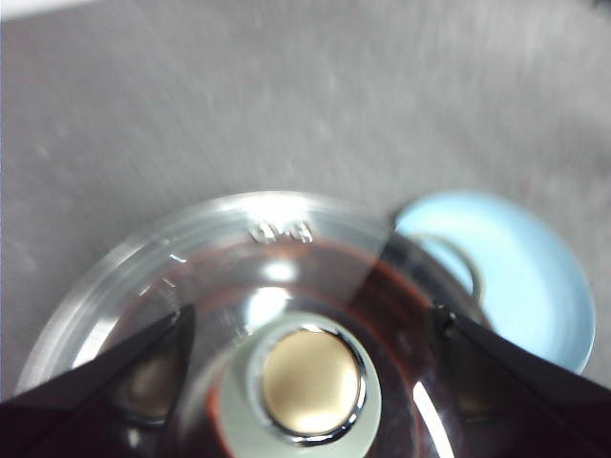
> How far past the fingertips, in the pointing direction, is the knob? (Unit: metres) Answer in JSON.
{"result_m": 0.014}
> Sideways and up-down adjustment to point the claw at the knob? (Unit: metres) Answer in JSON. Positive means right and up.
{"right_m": -0.001, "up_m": -0.037}
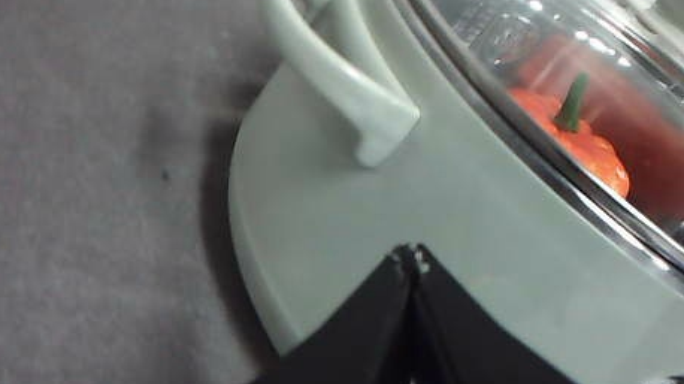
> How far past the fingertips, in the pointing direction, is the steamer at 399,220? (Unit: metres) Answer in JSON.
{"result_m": 0.066}
